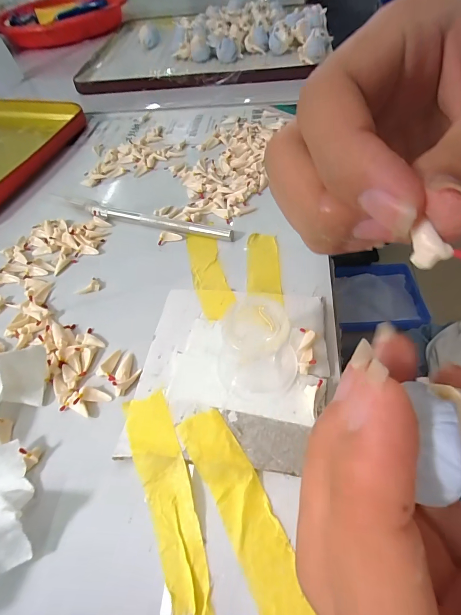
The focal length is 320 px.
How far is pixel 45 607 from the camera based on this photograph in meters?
0.12

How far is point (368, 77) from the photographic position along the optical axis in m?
0.08

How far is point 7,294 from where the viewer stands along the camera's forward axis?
0.21 m

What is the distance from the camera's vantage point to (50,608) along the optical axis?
0.384 feet

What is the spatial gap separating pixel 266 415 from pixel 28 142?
1.302 ft

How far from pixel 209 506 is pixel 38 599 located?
0.07 meters

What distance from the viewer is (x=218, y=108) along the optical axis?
33.4 cm

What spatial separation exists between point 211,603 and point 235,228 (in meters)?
0.19

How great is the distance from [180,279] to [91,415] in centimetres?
9.1

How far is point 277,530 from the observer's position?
12.3 cm

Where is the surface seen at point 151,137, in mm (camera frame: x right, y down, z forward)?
(-74, -160, 307)

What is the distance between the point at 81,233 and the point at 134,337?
0.10 meters

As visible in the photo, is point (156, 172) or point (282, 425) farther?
point (156, 172)

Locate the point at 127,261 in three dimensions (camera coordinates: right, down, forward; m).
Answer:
(-0.069, -0.031, 0.219)

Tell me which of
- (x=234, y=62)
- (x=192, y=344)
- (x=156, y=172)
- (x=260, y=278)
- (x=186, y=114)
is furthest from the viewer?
(x=234, y=62)

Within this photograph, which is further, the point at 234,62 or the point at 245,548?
the point at 234,62

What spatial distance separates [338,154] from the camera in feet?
0.26

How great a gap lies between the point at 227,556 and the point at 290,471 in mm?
38

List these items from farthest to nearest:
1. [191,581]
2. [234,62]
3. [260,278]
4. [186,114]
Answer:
[234,62]
[186,114]
[260,278]
[191,581]

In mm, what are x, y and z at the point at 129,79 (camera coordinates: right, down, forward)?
(-114, -258, 369)

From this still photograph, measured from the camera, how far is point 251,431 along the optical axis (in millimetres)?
141

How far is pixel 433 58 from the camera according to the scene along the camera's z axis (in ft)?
0.30

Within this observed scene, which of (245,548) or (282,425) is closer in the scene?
(245,548)
